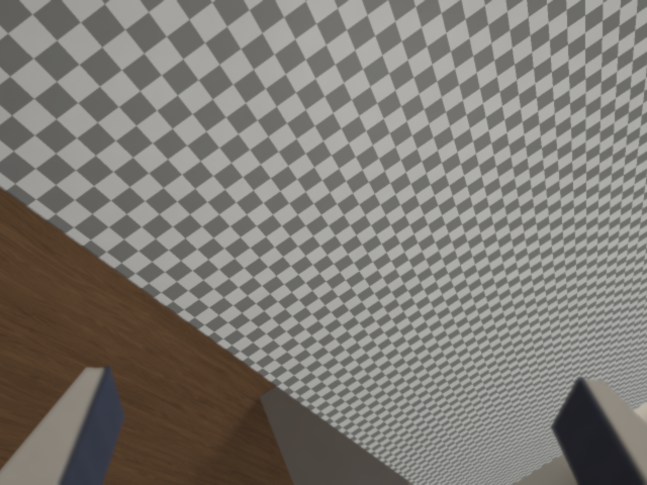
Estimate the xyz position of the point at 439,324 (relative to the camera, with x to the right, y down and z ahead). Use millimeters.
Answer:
(132, 95, 584)

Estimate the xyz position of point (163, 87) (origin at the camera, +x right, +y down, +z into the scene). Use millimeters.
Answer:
(-89, -87, 271)

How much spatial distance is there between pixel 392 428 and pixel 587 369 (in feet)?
1.361

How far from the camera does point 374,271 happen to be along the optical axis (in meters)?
0.465

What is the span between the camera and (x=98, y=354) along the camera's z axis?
1.614 m

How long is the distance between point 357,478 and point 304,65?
1.852 meters

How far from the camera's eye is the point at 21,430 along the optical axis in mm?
1695

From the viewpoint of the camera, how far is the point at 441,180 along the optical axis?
1.385ft

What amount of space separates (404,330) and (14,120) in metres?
0.432

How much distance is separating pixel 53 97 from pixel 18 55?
0.025 metres

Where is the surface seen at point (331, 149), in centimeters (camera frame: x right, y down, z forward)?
(0.5, -6.6, 35.0)

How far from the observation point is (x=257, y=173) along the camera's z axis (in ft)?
1.103

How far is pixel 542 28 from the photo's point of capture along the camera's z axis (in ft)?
1.192

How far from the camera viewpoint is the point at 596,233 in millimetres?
599

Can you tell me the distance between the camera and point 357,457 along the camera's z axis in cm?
190.5

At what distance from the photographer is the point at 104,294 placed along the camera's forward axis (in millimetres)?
1464

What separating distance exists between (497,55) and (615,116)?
175 mm

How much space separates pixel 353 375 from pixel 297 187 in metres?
0.296
